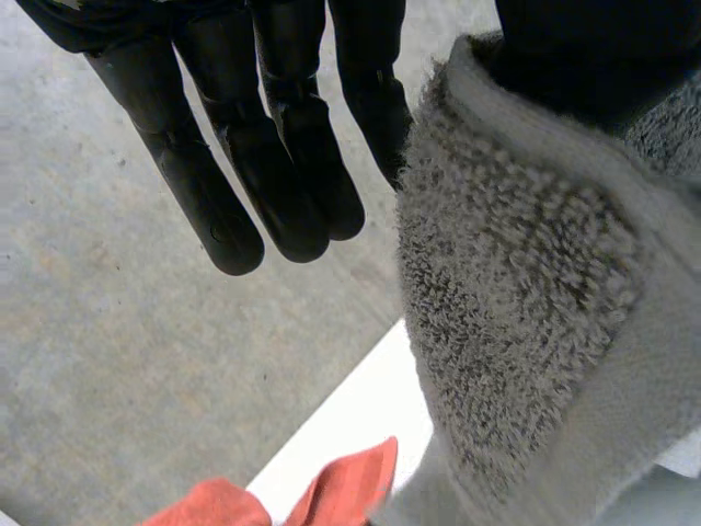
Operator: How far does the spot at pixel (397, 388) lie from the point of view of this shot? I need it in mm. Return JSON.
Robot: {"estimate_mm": 548}
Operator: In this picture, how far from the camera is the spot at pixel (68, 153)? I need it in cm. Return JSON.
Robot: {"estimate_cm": 62.6}
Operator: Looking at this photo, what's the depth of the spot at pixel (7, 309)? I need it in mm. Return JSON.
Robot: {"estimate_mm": 594}
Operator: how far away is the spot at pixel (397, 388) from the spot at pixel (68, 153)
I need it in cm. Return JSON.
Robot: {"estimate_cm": 57.7}
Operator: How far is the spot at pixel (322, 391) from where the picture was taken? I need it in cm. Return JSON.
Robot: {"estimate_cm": 71.4}
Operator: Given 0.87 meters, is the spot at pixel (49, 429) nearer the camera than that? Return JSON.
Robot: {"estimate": true}
